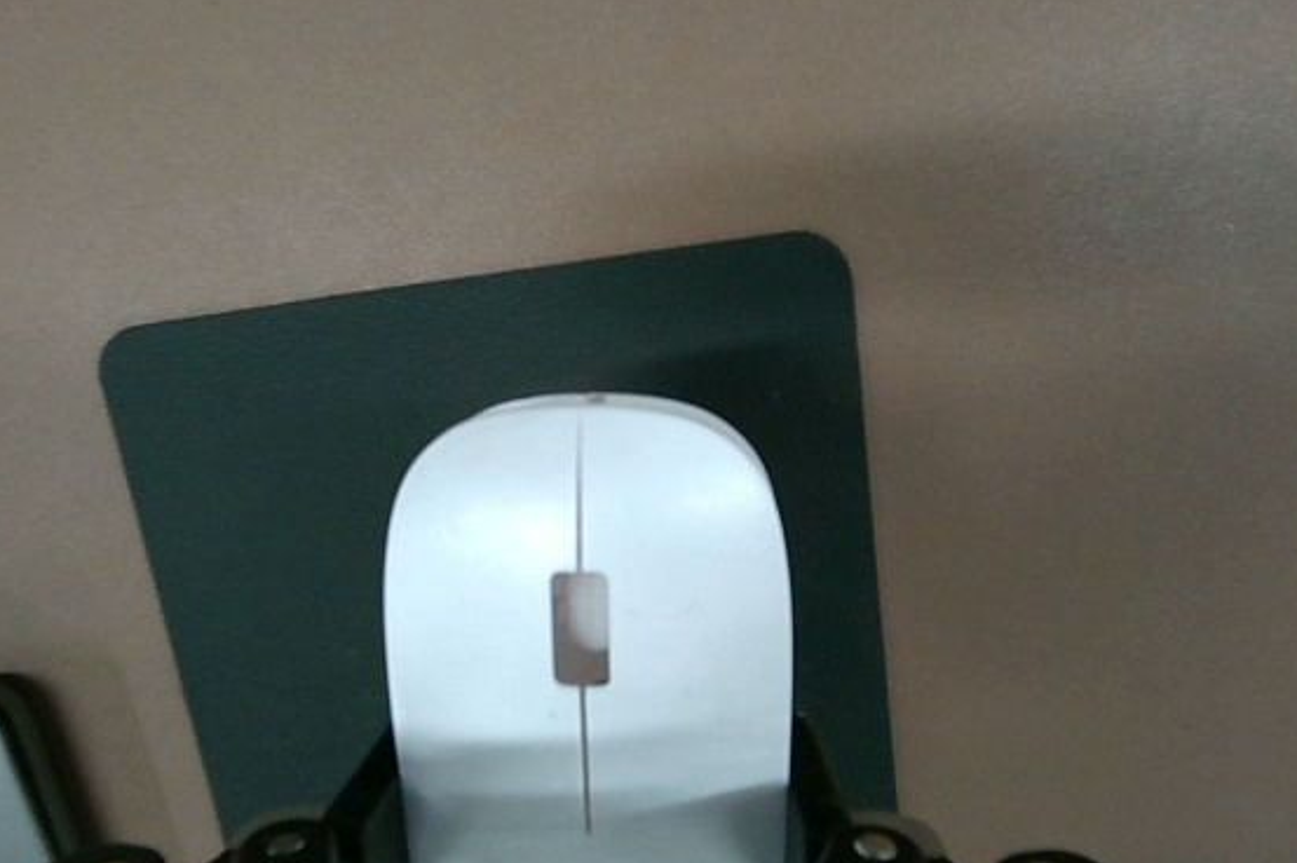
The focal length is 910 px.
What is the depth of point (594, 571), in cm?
12.3
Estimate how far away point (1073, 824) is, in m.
0.212
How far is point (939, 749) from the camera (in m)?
0.210
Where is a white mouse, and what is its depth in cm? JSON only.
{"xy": [592, 606], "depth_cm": 12.4}
